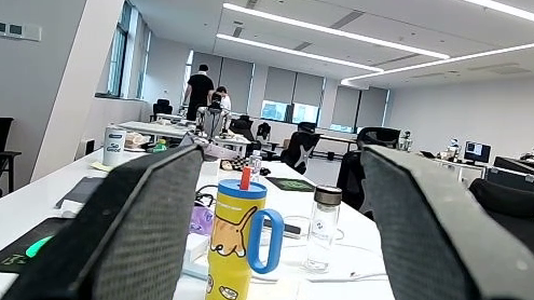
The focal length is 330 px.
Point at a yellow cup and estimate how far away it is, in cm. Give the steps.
Location: (240, 212)
Opposite edges: (209, 245), (280, 255)
Size in pixels = sqrt((280 - 209)^2 + (255 - 245)^2) = 72 px
True size ≈ 11.7 cm
Depth = focal length * true size / size in pixels = 330 * 11.7 / 72 = 53.6 cm
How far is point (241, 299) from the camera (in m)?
0.532
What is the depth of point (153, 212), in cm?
7.0
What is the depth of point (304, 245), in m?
0.864
